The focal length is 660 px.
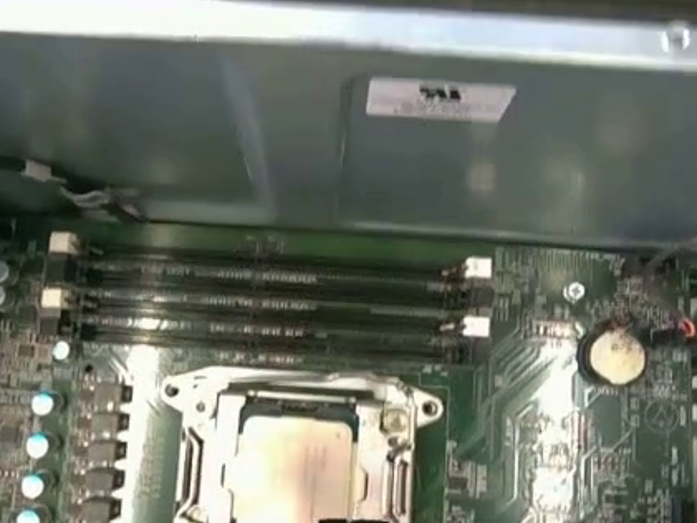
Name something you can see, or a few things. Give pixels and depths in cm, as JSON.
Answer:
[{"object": "computer case", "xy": [199, 124], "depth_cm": 16.7}, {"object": "green motherboard", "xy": [538, 441], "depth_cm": 24.1}, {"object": "round coin battery", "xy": [613, 351], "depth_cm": 24.3}]

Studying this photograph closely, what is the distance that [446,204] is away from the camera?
0.220 m

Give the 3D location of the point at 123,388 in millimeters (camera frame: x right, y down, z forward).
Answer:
(-82, 46, 233)

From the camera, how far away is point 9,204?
23.8 cm

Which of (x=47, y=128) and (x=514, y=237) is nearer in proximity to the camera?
(x=47, y=128)

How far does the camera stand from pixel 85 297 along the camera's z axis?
237 mm

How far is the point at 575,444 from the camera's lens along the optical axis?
242 mm

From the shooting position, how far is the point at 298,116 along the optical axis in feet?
0.513

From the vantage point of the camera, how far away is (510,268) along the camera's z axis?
0.254 meters

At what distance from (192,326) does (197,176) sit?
6.3cm

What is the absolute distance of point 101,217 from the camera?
0.249 m

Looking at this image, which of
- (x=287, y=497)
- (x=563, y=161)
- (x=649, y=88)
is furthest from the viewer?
(x=287, y=497)

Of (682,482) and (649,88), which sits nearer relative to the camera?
(649,88)

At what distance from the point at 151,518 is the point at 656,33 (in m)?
0.213

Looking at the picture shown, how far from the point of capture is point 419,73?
0.442ft

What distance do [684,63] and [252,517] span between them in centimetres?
18.9

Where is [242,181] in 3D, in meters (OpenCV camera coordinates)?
(-0.033, -0.025, 0.207)

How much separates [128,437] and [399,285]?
115mm
